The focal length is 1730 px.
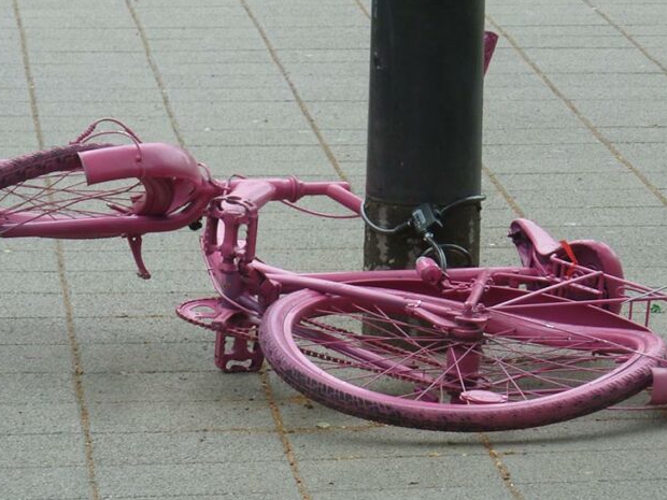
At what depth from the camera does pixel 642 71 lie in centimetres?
923

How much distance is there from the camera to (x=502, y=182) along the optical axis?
7595 mm

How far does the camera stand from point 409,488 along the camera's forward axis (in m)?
4.84

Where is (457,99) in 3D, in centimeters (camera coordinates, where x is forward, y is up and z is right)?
(580, 50, 42)

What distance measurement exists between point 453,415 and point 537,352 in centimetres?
71

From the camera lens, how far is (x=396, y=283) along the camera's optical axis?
18.4 ft

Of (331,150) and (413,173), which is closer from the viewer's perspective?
(413,173)

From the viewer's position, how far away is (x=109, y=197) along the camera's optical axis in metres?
5.96

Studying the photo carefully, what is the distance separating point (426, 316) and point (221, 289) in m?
0.69

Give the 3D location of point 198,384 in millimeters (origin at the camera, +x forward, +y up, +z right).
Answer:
(5549, -430, -432)

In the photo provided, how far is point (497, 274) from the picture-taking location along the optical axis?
5.68m

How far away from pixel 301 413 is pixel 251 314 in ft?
1.21

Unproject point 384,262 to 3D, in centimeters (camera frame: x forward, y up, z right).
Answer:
(600, -4, 18)

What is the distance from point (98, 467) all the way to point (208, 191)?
3.67 feet

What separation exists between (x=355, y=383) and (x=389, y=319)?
252 mm

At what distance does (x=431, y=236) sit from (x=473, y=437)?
92 cm

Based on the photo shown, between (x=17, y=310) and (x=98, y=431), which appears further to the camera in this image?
(x=17, y=310)

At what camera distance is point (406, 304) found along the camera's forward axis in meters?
5.33

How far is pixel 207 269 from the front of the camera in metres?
6.10

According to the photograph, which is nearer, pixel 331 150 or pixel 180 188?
pixel 180 188

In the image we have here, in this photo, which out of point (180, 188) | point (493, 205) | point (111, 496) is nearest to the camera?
point (111, 496)

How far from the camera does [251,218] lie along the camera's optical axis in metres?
5.49

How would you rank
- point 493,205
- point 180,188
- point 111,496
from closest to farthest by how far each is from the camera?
point 111,496
point 180,188
point 493,205
